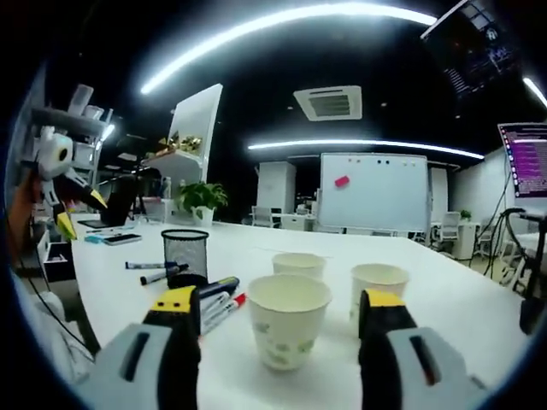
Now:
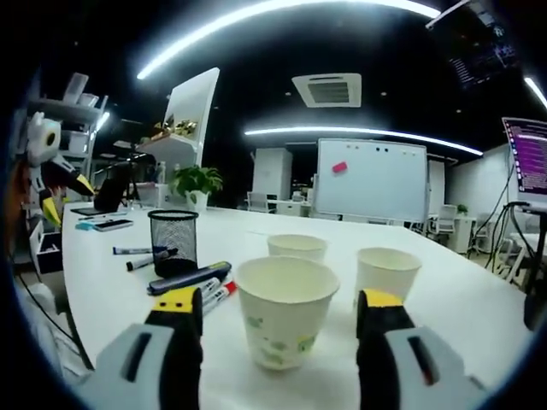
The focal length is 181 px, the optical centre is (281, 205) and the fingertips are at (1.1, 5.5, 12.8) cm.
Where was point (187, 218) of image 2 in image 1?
[198, 238]
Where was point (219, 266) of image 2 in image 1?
[228, 281]
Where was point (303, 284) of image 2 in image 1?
[303, 297]
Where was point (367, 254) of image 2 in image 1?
[362, 270]
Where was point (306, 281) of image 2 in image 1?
[305, 294]
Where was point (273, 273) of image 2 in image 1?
[277, 288]
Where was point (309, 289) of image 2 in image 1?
[308, 300]
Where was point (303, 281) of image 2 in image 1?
[303, 295]
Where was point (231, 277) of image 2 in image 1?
[239, 291]
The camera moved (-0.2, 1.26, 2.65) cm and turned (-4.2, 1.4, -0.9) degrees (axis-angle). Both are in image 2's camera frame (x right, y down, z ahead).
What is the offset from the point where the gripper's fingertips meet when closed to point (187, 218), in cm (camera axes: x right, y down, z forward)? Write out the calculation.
Match in image 1: (198, 238)
Lens distortion: small
Without the rotation = (198, 238) rotated by (4.2, -1.4, 0.9) degrees = (193, 223)
Shift in x = 193 - 187 = 6 px, too small to triangulate
Depth by eye: about 23.5 cm
Right of the camera: about -13.5 cm
Down from the camera: about 1.9 cm
From the fingertips = (right, down, depth) - fingertips = (-13.5, 1.9, 23.5) - (1.1, 5.5, 12.8) = (-14.6, -3.6, 10.7) cm
Between the fingers? no
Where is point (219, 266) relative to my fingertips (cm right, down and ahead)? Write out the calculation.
Match in image 1: (228, 281)
Lens distortion: small
Without the rotation = (228, 281) rotated by (4.2, -1.4, 0.9) degrees = (224, 265)
Shift in x = 224 - 219 = 5 px, too small to triangulate
Depth by eye: about 27.3 cm
Right of the camera: about -10.3 cm
Down from the camera: about 10.0 cm
From the fingertips = (right, down, depth) - fingertips = (-10.3, 10.0, 27.3) - (1.1, 5.5, 12.8) = (-11.4, 4.5, 14.5) cm
Between the fingers? no
